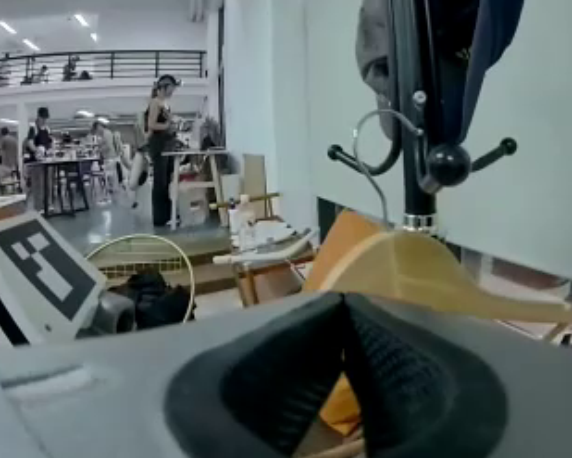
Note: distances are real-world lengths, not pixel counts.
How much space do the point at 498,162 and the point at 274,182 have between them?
4.207ft

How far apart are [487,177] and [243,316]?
703 mm

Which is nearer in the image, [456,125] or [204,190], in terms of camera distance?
[456,125]

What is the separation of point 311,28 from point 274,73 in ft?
1.13

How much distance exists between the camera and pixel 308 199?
1689 millimetres

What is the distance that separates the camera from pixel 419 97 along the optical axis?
0.20m

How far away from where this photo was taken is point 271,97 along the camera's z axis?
151.3 centimetres

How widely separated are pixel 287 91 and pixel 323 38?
379 mm

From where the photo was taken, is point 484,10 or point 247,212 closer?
point 484,10

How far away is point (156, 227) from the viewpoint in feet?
9.60

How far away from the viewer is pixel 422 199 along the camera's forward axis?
242 millimetres

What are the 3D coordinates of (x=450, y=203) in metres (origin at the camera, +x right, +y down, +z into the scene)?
(0.457, -0.055, 0.700)

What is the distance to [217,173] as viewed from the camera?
108.06 inches

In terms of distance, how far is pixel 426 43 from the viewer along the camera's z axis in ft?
0.61

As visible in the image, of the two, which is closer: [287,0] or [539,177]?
[539,177]

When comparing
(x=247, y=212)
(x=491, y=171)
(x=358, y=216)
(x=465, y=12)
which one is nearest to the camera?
(x=465, y=12)

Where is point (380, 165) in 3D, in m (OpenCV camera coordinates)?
(0.101, -0.066, 0.284)

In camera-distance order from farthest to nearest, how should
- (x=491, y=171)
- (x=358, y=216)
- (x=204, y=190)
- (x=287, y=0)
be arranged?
(x=204, y=190), (x=287, y=0), (x=358, y=216), (x=491, y=171)

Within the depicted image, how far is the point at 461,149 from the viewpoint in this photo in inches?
4.39

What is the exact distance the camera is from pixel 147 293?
988mm

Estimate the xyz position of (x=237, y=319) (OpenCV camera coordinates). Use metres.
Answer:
(-0.016, 0.029, 0.094)

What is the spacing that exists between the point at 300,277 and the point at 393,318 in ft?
4.25

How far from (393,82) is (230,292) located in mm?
2085
